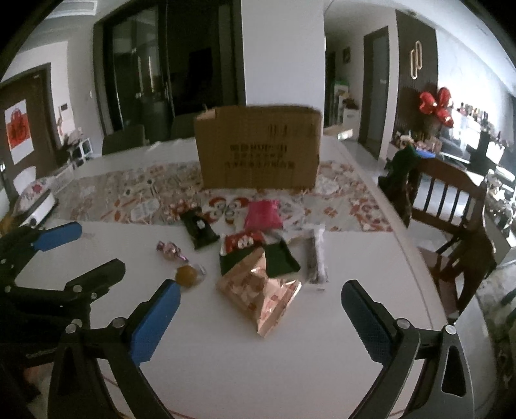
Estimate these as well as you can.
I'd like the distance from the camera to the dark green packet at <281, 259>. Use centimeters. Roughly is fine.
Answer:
It's about 24 cm away.
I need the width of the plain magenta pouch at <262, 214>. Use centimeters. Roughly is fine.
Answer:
5 cm or so.
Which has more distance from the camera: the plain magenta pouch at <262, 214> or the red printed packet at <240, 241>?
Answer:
The plain magenta pouch is deeper.
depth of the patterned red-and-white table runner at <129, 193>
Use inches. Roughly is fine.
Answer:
Around 17 in.
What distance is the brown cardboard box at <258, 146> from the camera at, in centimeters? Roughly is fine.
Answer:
Estimated at 33 cm.
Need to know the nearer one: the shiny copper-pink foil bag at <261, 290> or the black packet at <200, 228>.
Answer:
The shiny copper-pink foil bag is closest.
